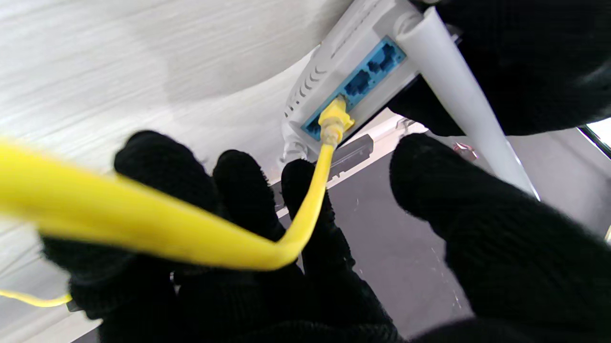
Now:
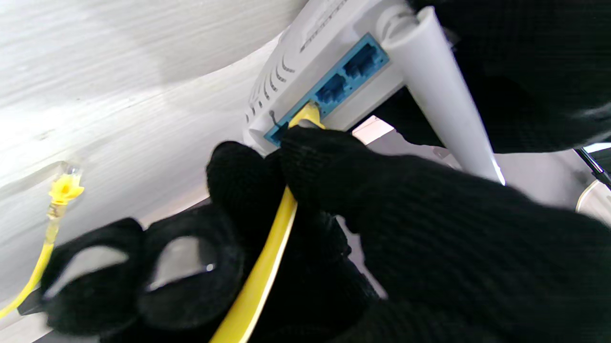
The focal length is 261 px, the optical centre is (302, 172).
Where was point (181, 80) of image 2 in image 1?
[227, 92]
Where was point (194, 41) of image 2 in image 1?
[242, 58]
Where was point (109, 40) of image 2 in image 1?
[178, 59]
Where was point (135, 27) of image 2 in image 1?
[199, 48]
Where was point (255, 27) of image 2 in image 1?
[291, 45]
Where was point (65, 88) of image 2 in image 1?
[140, 99]
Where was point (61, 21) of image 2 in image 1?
[147, 45]
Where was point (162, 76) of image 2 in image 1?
[213, 89]
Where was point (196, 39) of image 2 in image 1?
[243, 57]
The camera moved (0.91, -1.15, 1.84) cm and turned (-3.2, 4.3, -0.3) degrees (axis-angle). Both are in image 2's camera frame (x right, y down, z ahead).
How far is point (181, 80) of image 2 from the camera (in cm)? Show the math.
Match in image 1: (227, 92)
Lens distortion: small
With the camera's turn undone = (227, 92) rotated by (3.2, -4.3, 0.3) degrees = (204, 73)
Parallax in x = 204 − 181 = 23 px
Pixels from centre = 204 − 302 = -98 px
Depth = (focal length × move right − pixels from centre × move ahead) ÷ parallax = (261 × 0.91 − (-98) × 1.84) ÷ 23 = (237.51 − (-180.32)) ÷ 23 = 417.83 ÷ 23 = 18.2 cm
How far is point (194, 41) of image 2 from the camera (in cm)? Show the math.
Match in image 1: (242, 58)
Lens distortion: small
With the camera's turn undone = (242, 58) rotated by (3.2, -4.3, 0.3) degrees = (220, 37)
Parallax in x = 220 − 194 = 26 px
Pixels from centre = 220 − 302 = -82 px
Depth = (focal length × move right − pixels from centre × move ahead) ÷ parallax = (261 × 0.91 − (-82) × 1.84) ÷ 26 = (237.51 − (-150.88)) ÷ 26 = 388.39 ÷ 26 = 14.9 cm
